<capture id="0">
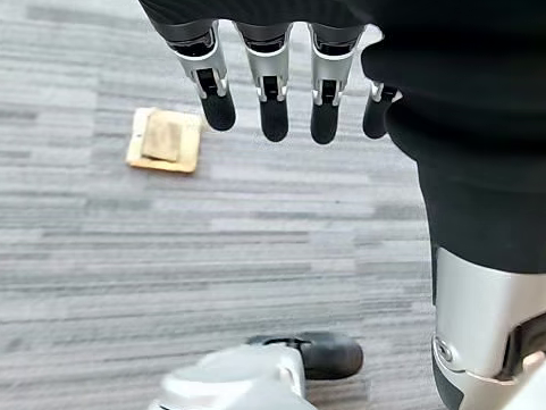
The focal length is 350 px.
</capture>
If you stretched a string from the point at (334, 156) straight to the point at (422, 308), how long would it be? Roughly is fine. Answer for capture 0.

Approx. 34 centimeters

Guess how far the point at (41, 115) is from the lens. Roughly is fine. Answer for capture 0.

Approx. 63 centimeters

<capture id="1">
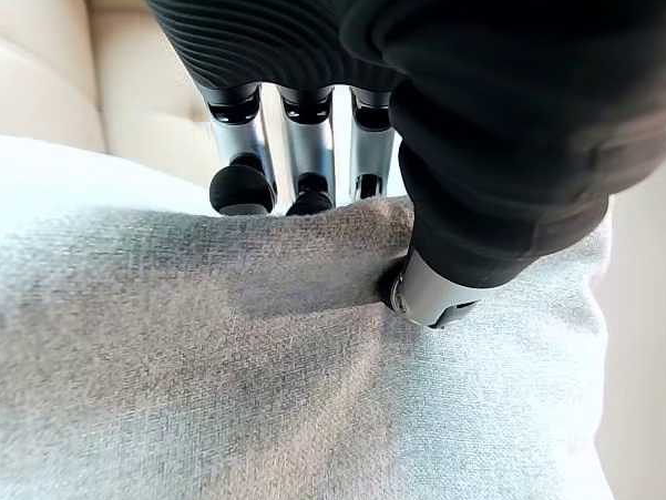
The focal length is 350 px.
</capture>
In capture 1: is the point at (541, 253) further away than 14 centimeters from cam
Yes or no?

No

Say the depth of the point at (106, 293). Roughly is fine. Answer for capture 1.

Approx. 10 centimeters

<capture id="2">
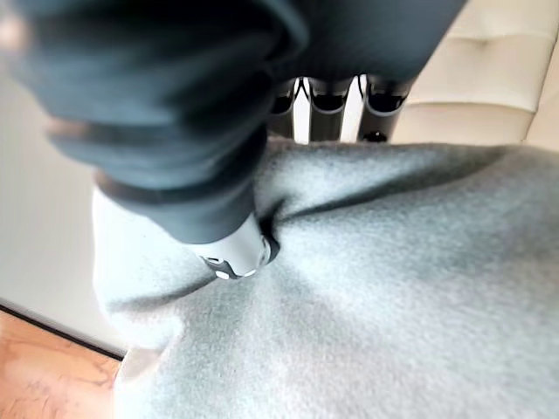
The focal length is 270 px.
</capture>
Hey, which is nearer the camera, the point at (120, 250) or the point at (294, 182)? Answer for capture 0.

The point at (120, 250)

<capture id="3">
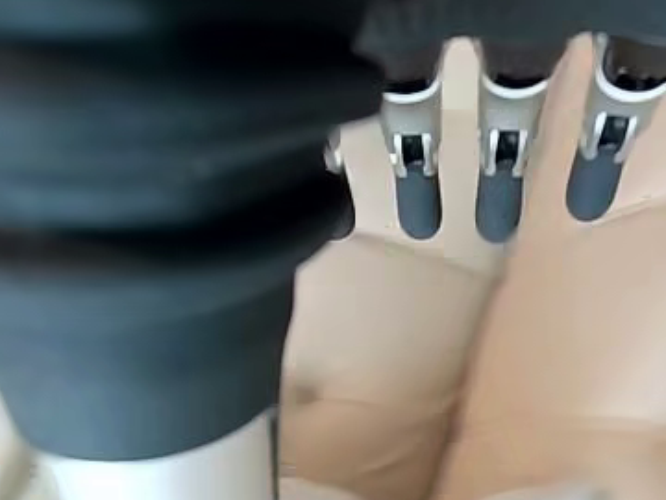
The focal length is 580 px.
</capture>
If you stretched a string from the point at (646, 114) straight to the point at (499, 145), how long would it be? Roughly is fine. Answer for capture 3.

Approx. 4 centimeters

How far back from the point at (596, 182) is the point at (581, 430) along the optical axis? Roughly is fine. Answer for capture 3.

Approx. 25 centimeters

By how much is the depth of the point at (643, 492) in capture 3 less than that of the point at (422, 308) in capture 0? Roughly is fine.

31 centimeters

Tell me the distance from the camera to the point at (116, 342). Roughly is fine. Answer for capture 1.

Approx. 10 centimeters

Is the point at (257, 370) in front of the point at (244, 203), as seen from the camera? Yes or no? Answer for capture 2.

No

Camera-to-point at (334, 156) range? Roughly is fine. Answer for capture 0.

Approx. 71 centimeters

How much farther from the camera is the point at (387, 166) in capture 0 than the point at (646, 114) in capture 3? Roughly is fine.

59 centimeters

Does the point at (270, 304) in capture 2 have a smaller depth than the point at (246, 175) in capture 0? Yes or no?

Yes

